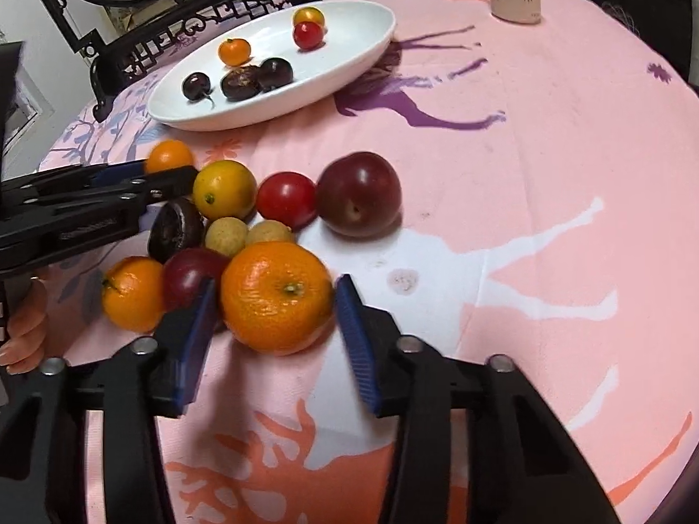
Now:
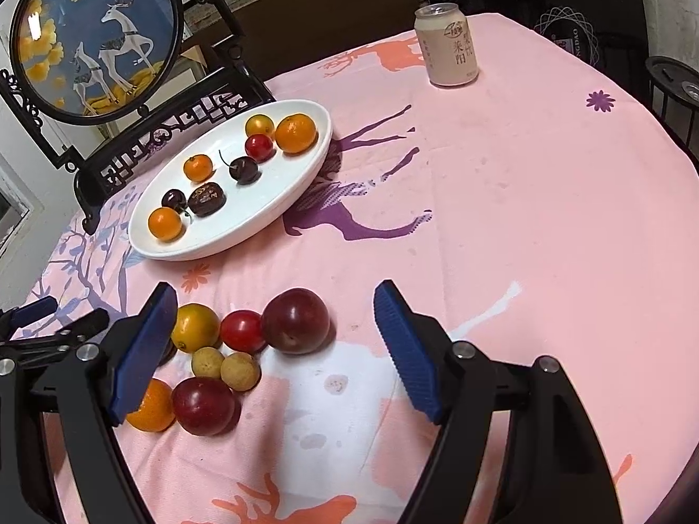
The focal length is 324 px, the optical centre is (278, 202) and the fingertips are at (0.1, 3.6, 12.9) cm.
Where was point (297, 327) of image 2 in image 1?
[367, 194]
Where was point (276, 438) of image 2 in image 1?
[317, 347]
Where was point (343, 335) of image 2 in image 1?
[412, 223]
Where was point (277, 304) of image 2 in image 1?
[342, 164]
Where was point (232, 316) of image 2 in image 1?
[275, 179]
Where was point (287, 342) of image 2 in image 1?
[349, 214]
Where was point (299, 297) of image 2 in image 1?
[371, 161]
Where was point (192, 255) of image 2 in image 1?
[224, 122]
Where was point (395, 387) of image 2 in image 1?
[478, 292]
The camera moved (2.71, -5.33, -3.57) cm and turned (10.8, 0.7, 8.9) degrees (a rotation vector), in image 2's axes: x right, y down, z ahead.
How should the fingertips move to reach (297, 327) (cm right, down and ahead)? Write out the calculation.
In image 1: (367, 194)
Lens distortion: too large to triangulate
Depth by eye ≈ 16.8 cm
Right of the camera ≈ 1.1 cm
Down from the camera ≈ 6.8 cm
From the fingertips = (right, down, depth) - fingertips = (1.1, 6.8, 16.8) - (0.1, 3.6, 12.9) = (1.0, 3.2, 3.9) cm
Between the fingers? no
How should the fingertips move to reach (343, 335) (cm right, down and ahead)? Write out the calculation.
In image 1: (412, 223)
Lens distortion: small
Corrected for the turn = (412, 223) rotated by (-10.8, -0.7, -8.9) degrees = (417, 264)
Parallax in x = 417 - 343 = 74 px
Pixels from centre = 417 - 278 = 139 px
Depth = (focal length × move right - pixels from centre × move ahead) / parallax = (324 × 2.71 - 139 × (-3.57)) / 74 = (878.04 - (-496.23)) / 74 = 1374.27 / 74 = 18.6 cm
Right of the camera ≈ 4.1 cm
Down from the camera ≈ 8.2 cm
From the fingertips = (right, down, depth) - fingertips = (4.1, 8.2, 18.6) - (0.1, 3.6, 12.9) = (4.0, 4.6, 5.7) cm
Between the fingers? no
